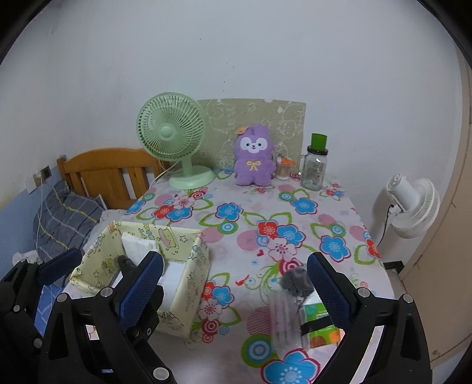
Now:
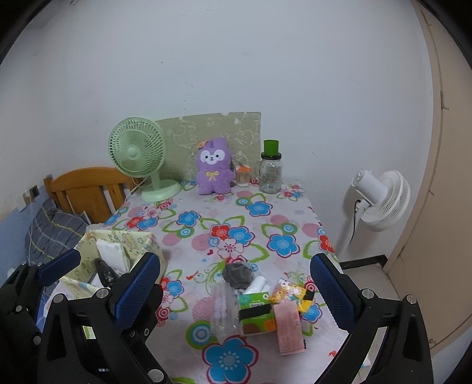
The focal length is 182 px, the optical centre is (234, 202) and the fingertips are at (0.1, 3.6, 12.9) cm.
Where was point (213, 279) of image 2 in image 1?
[267, 286]
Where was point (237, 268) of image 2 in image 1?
[300, 274]
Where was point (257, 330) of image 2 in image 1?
[323, 343]
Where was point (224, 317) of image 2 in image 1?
[288, 331]
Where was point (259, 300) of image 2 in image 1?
[325, 310]
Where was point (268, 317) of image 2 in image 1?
[333, 328]
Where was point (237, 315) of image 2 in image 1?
[299, 327]
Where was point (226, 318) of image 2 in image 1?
[289, 332]
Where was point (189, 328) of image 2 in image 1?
[244, 344]
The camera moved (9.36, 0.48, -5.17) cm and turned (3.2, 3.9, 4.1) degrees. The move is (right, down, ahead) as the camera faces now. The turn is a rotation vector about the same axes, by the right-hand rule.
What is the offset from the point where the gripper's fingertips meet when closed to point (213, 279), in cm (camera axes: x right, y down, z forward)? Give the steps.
Match in image 1: (267, 286)
Lens distortion: too large to triangulate
Estimated depth ≈ 34.6 cm
Right of the camera ≈ -4.4 cm
Down from the camera ≈ 15.7 cm
From the fingertips = (right, down, depth) − fingertips = (-4.4, 15.7, 34.6) − (0.1, 3.6, 12.9) = (-4.5, 12.1, 21.7) cm
If I closed now, would that point be between the fingertips? no
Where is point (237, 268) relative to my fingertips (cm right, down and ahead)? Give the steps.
Match in image 1: (300, 274)
Lens distortion: too large to triangulate
Estimated depth ≈ 32.3 cm
Right of the camera ≈ 0.6 cm
Down from the camera ≈ 12.1 cm
From the fingertips = (right, down, depth) − fingertips = (0.6, 12.1, 32.3) − (0.1, 3.6, 12.9) = (0.5, 8.5, 19.4) cm
If I closed now, would that point be between the fingertips? no
